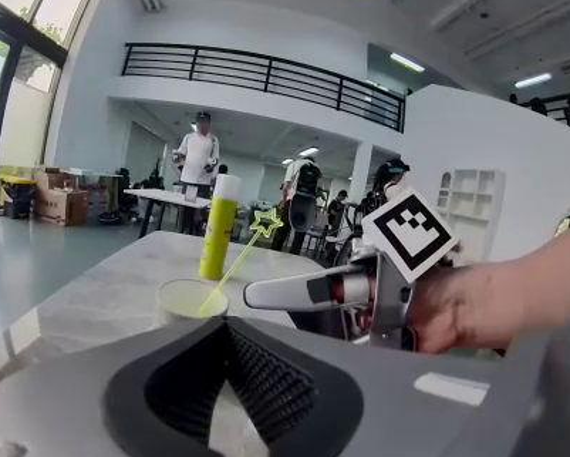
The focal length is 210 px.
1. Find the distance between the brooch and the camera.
no brooch visible
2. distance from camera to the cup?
0.22 metres
